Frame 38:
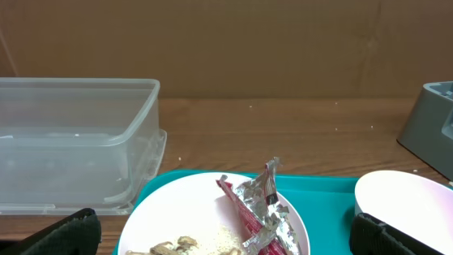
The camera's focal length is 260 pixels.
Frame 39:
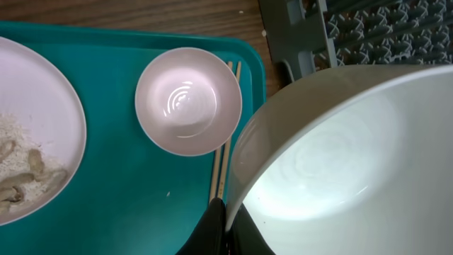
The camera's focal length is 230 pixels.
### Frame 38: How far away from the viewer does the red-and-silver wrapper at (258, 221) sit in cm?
25

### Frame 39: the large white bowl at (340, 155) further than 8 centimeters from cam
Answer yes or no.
yes

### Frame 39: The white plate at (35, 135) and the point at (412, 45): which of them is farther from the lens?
point at (412, 45)

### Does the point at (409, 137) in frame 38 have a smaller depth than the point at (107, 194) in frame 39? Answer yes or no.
no

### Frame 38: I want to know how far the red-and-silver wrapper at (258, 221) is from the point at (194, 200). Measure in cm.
10

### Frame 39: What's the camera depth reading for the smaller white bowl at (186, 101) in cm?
30

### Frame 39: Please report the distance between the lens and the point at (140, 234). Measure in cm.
29

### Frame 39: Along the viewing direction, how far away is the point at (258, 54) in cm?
34

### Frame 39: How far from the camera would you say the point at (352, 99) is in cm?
6

